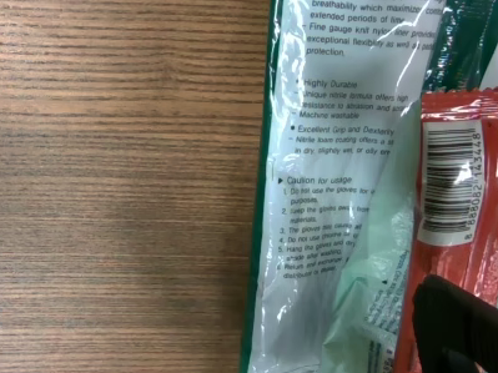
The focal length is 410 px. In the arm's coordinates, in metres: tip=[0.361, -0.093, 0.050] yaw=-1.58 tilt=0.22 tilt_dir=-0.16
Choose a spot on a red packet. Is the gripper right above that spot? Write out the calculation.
Red packet: pixel (472, 150)
Spot straight below the gripper: (195, 208)
Gap right in the picture: about 0.068 m
Gap up in the picture: about 0.034 m
Picture right, in the arm's axes = (cos(yaw), sin(yaw)) = (cos(-1.58), sin(-1.58)) = (-0.009, -1.000)
Picture up, in the arm's axes = (-sin(yaw), cos(yaw)) = (1.000, -0.009)
Move = gap right * picture right + gap up * picture up = 0.068 * (-0.009, -1.000) + 0.034 * (1.000, -0.009) = (0.033, -0.068) m
New position = tip + move = (0.361, -0.093) + (0.033, -0.068) = (0.394, -0.161) m
Distance to move = sqrt(0.033^2 + (-0.068)^2) = 0.076 m
Lined up (within 0.02 m)? 0.076 >= 0.02, so no
